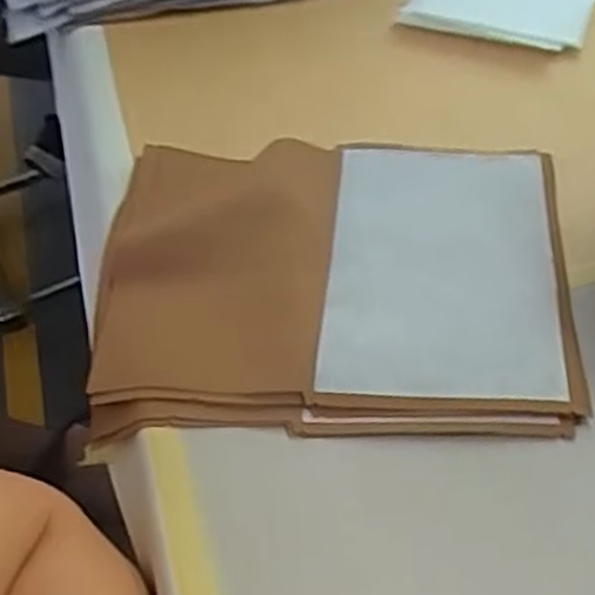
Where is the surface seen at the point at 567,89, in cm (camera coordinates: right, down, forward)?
(18.4, -14.0, 59.9)

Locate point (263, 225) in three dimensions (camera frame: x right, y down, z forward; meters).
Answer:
(-0.016, -0.035, 0.444)

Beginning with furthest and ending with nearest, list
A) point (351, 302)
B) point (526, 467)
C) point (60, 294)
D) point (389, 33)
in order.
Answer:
point (60, 294) > point (389, 33) > point (351, 302) > point (526, 467)

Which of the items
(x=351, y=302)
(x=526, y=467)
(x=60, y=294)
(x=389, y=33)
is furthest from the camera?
(x=60, y=294)

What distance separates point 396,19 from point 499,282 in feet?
0.882

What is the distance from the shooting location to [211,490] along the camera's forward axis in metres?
0.374

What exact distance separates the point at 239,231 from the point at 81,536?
174mm

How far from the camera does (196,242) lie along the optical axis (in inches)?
17.62

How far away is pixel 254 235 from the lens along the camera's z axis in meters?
0.442

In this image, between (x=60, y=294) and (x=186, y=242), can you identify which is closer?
(x=186, y=242)

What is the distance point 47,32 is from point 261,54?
0.160 meters

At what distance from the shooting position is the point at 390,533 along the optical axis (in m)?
0.357

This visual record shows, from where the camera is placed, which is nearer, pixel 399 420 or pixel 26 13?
pixel 399 420

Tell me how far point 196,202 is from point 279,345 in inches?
3.49

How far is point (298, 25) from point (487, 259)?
0.288 meters

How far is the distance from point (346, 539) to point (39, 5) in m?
0.469

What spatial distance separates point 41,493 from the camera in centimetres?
35.6

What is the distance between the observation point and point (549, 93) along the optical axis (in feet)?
1.981

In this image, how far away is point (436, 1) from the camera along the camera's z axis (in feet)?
2.323

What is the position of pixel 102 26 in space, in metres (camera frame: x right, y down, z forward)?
(-0.136, -0.189, 0.649)

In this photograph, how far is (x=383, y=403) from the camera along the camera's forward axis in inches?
14.70

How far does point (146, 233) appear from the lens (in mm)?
456

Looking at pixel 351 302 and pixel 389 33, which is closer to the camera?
pixel 351 302
